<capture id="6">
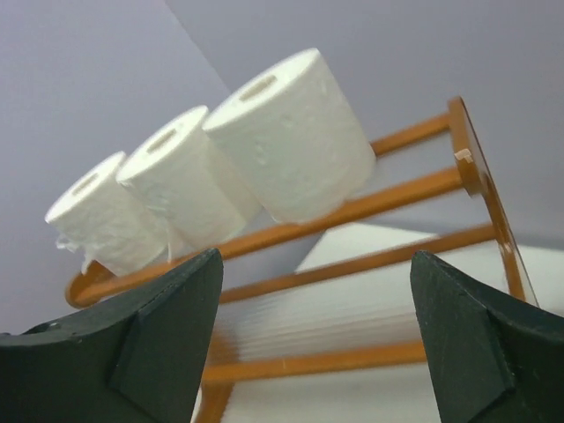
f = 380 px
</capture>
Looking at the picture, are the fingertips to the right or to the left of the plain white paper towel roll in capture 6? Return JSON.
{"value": "right"}
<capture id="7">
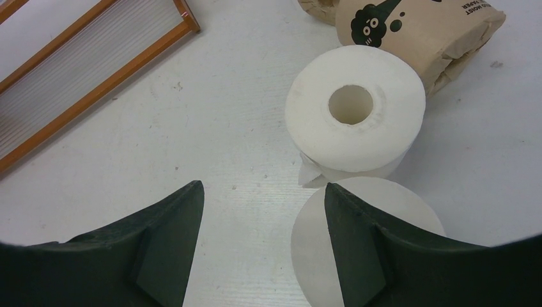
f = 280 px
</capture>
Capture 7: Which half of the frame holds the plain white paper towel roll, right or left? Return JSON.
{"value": "right"}
